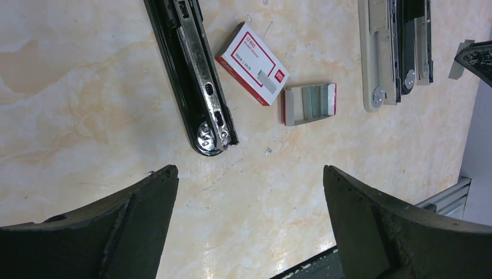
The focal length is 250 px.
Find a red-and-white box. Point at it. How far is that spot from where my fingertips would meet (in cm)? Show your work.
Where the fingertips would meet: pixel (250, 172), depth ≈ 14.9 cm
Red-and-white box: pixel (245, 56), depth ≈ 21.4 cm
Forward = object depth − fingertip depth = 21.4 − 14.9 = 6.5 cm
Right of the fingertips ≈ -0.4 cm
Down from the fingertips ≈ -9.0 cm
Distance = √(forward² + right² + down²) = √(6.5² + (-0.4)² + (-9.0)²) = 11.1 cm
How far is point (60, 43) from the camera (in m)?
0.156
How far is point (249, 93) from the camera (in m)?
0.238
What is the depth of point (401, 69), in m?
0.363
